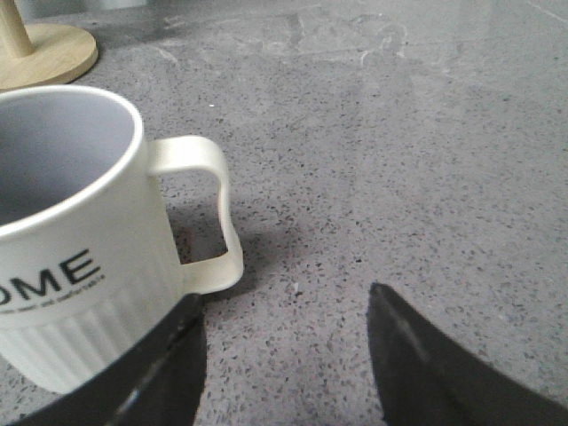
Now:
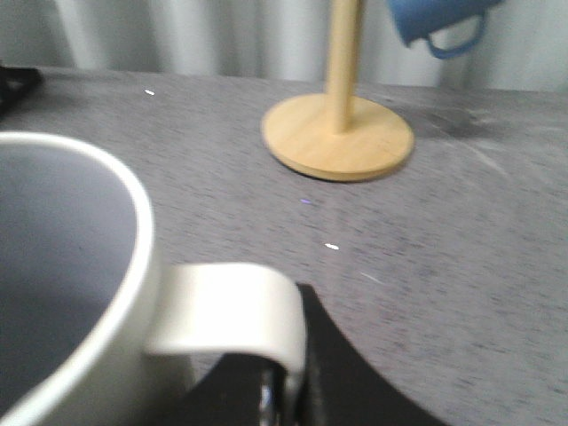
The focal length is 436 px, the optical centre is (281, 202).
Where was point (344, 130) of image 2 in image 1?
[25, 52]
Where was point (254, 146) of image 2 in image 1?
out of view
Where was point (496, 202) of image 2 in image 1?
[160, 84]
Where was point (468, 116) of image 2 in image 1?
[162, 24]
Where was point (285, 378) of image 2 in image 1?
on the gripper
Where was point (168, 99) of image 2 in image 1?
out of view
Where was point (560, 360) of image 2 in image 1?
[165, 177]
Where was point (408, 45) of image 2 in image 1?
out of view
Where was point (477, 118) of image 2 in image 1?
[170, 24]
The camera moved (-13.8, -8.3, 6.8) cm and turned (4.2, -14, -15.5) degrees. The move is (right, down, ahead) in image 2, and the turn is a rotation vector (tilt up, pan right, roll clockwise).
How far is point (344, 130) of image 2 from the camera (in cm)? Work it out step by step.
Same point in image 1: (25, 52)
Lens distortion: small
With the camera's turn undone = (25, 52) rotated by (-4.2, 14, 15.5) degrees = (194, 56)
Parallax in x = 194 - 344 = -150 px
Pixels from centre = 194 - 281 = -87 px
Depth = (focal length * move right - pixels from centre * move ahead) / parallax = (436 * (-13.8) - (-87) * 6.8) / (-150) = (-6016.8 - (-591.6)) / (-150) = -5425.2 / (-150) = 36.2 cm
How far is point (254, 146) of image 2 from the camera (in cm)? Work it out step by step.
Same point in image 1: out of view, so can't triangulate
Estimated depth ≈ 37.8 cm
